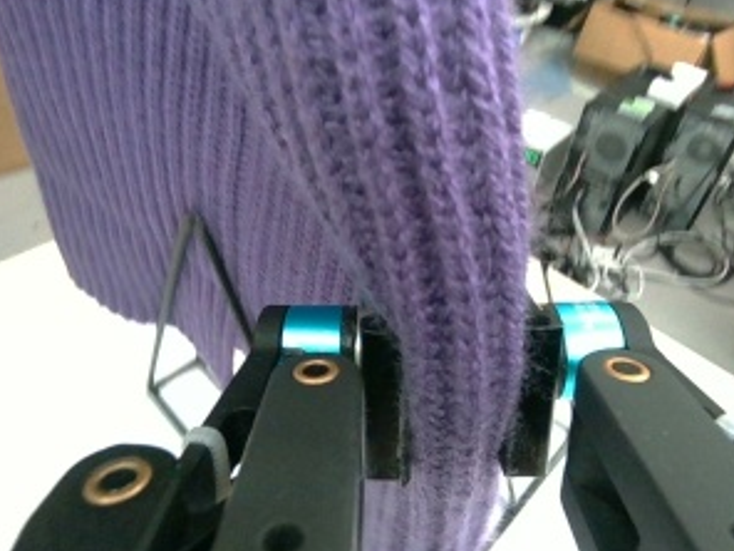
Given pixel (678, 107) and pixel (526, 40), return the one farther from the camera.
pixel (526, 40)
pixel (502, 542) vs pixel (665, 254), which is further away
pixel (665, 254)
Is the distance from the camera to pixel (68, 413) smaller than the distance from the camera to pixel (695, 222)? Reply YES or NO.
YES.
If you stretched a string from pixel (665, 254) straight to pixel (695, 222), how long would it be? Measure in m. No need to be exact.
0.2
